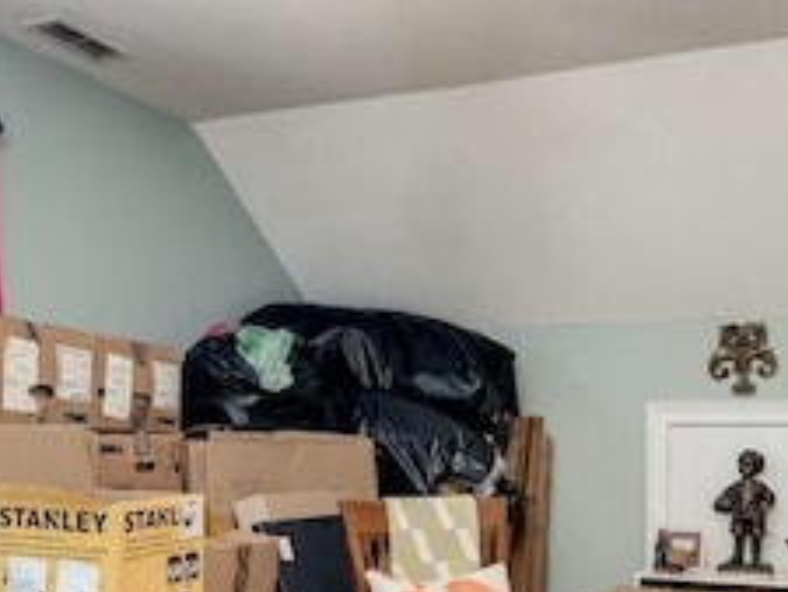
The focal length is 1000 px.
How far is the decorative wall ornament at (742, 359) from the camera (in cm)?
382.2
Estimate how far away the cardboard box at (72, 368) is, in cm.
254.3
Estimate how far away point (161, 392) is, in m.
2.943
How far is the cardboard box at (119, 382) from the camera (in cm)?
274.2
